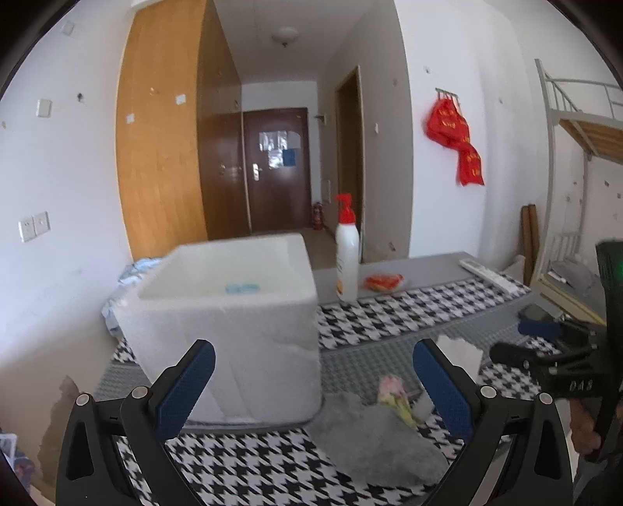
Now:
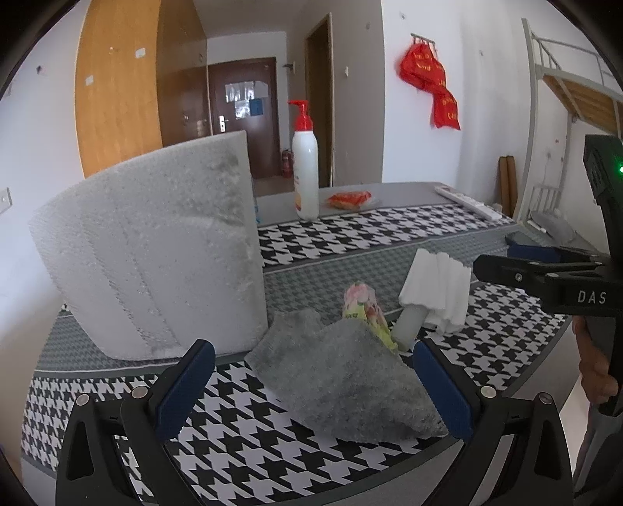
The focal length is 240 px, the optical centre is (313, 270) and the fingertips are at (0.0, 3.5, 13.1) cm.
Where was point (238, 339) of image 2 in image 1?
[298, 414]
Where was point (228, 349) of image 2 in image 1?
[289, 420]
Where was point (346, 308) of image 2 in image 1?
[381, 396]
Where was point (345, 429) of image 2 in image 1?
[374, 478]
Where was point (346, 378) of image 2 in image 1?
[378, 445]
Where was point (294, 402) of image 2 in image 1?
[339, 459]
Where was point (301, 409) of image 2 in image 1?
[345, 464]
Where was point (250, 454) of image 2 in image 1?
[306, 493]
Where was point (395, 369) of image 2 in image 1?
[412, 440]
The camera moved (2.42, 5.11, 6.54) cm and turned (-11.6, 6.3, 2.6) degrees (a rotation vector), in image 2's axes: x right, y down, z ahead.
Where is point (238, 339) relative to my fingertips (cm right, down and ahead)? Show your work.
In image 1: (298, 414)
Lens distortion: too large to triangulate
Estimated depth ≈ 17.6 cm
Right of the camera ≈ -5.9 cm
Down from the camera ≈ 5.4 cm
Offset = (right, down, depth) − fingertips = (-5.9, 5.4, 17.6) − (0.0, 3.5, 13.1) = (-5.9, 1.9, 4.5) cm
Is that point where the fingertips would close? no
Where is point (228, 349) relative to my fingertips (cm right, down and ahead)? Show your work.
In image 1: (289, 420)
Lens distortion: too large to triangulate
Estimated depth ≈ 18.1 cm
Right of the camera ≈ -7.0 cm
Down from the camera ≈ 6.5 cm
Offset = (right, down, depth) − fingertips = (-7.0, 6.5, 18.1) − (0.0, 3.5, 13.1) = (-7.0, 3.0, 5.0) cm
Is that point where the fingertips would close? no
